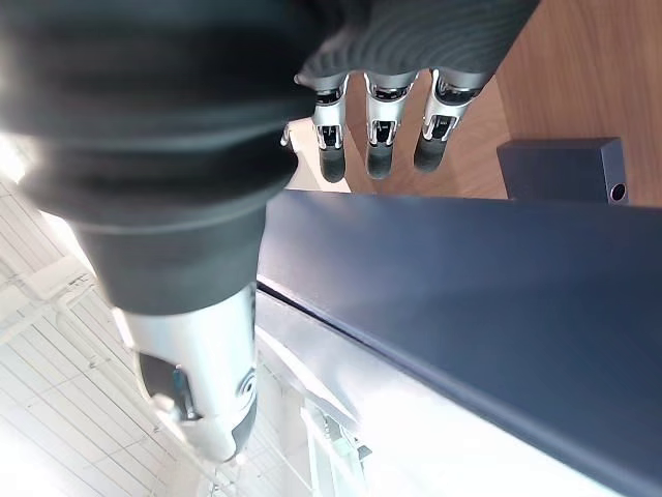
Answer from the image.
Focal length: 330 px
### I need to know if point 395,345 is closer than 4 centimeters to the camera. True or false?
False

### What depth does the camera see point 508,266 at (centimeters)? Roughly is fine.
9 centimeters

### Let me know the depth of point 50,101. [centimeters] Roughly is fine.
4 centimeters

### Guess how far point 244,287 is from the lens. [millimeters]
70 millimeters

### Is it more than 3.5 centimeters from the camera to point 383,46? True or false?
True

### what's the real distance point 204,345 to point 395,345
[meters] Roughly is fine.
0.05 meters

